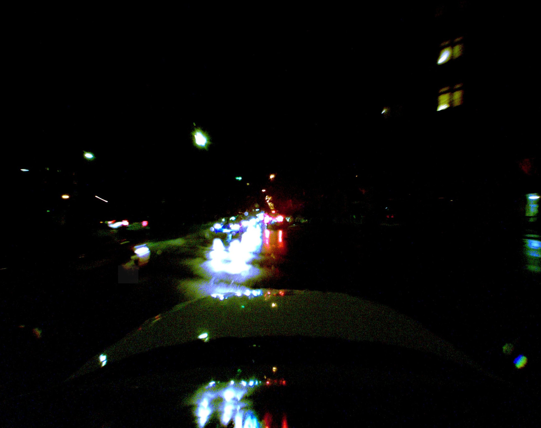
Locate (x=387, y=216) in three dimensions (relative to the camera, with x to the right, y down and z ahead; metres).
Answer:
(9.70, 0.28, 17.40)

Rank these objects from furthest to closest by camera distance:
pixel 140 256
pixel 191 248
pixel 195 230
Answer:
pixel 195 230, pixel 191 248, pixel 140 256

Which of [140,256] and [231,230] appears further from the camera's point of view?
[231,230]

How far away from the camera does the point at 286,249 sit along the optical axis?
811cm

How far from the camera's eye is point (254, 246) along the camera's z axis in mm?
9329

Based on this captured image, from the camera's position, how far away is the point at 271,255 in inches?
284

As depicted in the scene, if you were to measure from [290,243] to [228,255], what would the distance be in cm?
344

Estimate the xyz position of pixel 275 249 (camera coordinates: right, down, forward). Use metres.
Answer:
(0.04, 1.50, 8.28)

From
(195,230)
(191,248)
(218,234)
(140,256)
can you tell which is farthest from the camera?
(195,230)

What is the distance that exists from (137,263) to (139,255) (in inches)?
8.2

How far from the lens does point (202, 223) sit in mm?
33150

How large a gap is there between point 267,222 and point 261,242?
42.6ft

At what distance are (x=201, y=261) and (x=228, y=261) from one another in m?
0.86

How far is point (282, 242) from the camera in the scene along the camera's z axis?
10.5m

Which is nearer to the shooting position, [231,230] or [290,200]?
[231,230]

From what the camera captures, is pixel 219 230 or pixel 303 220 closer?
pixel 219 230

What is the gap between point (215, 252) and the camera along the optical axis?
7.78 meters

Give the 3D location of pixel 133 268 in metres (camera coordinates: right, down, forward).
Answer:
(-3.32, 1.29, 4.78)

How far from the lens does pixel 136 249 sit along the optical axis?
4898 millimetres

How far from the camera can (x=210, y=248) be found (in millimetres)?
8744

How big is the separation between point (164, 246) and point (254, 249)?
14.0 ft

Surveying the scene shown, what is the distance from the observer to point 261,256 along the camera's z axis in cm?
693

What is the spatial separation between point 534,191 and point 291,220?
23881 mm
